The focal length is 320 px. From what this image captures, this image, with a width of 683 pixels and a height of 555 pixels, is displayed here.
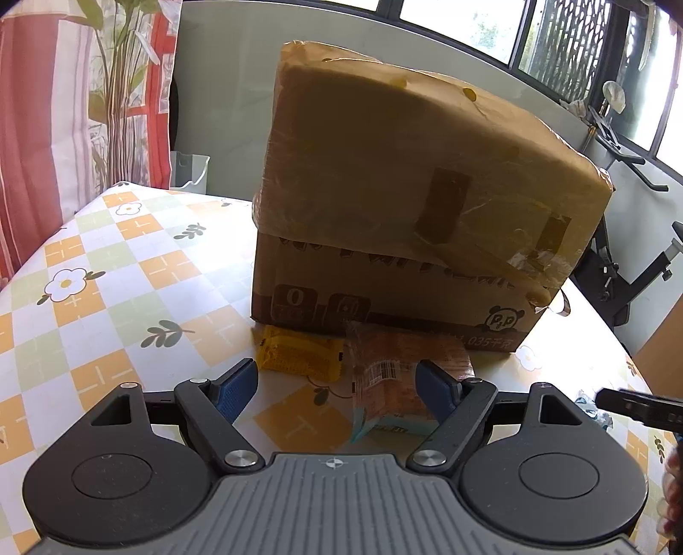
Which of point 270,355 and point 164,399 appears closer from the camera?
point 164,399

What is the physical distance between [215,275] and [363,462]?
29.3 centimetres

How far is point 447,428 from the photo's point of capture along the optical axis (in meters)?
0.072

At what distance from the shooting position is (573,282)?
1303mm

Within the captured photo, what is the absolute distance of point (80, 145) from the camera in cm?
34.1

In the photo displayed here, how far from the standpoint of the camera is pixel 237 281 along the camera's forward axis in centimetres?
31.8

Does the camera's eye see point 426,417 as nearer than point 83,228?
Yes

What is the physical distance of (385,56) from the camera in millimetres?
1072

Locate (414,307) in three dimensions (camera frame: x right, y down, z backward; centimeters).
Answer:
(6.8, 1.4, -26.6)

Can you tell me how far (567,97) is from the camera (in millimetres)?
1280

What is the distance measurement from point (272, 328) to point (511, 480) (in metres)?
0.242

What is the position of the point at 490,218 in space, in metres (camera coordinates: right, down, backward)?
(0.114, -0.053, -0.209)

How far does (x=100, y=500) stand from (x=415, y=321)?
0.873ft

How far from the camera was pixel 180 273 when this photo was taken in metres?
0.307

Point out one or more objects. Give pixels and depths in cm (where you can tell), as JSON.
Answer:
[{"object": "small yellow packet", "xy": [300, 357], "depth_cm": 25.0}, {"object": "big taped cardboard box", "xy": [410, 213], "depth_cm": 20.7}, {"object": "clear-wrapped brown cake snack", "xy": [401, 378]}, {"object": "worktop", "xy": [107, 273], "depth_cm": 27.8}]

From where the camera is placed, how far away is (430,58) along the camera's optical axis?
1.082 metres

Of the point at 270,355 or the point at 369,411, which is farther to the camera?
the point at 270,355

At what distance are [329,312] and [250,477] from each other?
0.702ft
